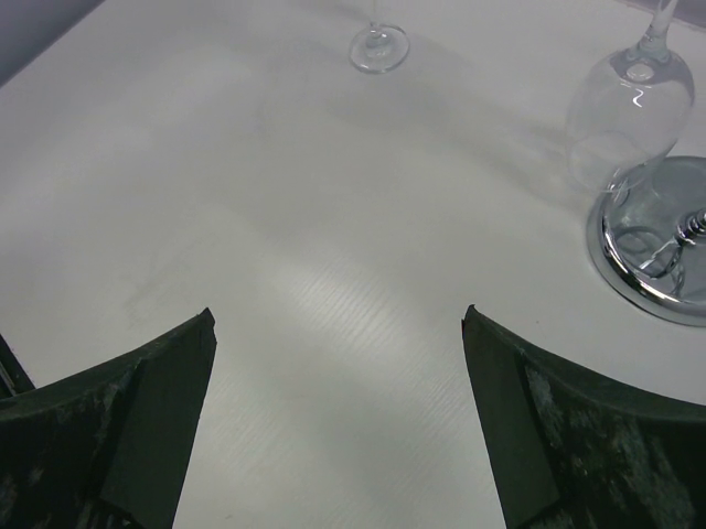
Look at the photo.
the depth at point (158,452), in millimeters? It's about 106 mm away.
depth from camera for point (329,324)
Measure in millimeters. Point (329,324) sits about 390 mm away.
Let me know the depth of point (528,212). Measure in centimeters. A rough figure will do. It's 39 cm away.
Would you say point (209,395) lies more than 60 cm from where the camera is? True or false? False.
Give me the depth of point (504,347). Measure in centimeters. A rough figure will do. Roughly 11 cm.
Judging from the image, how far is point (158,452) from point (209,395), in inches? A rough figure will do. Close to 12 in.
